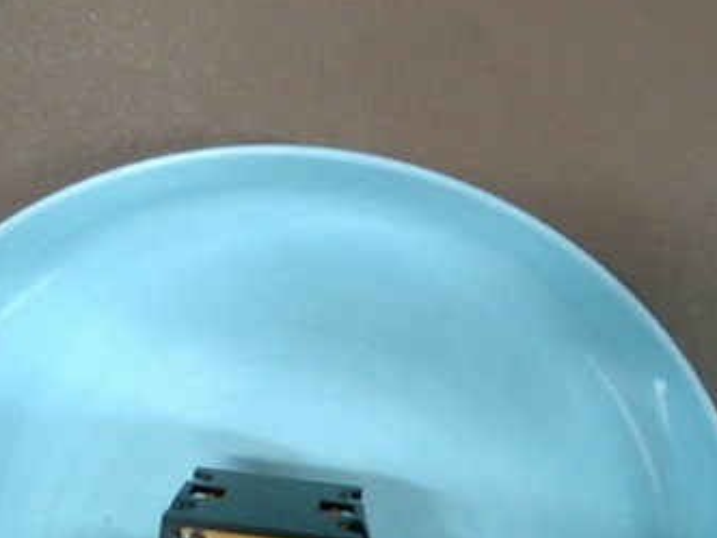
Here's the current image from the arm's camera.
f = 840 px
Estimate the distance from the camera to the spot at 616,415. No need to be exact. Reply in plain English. Somewhere near 16 cm.
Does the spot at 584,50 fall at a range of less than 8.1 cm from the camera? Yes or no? No
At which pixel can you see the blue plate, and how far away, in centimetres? 264,323, 16 cm
